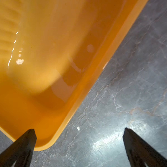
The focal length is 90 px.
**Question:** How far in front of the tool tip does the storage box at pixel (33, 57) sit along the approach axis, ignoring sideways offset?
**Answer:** Approximately 10.3 centimetres.

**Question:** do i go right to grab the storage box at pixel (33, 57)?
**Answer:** no

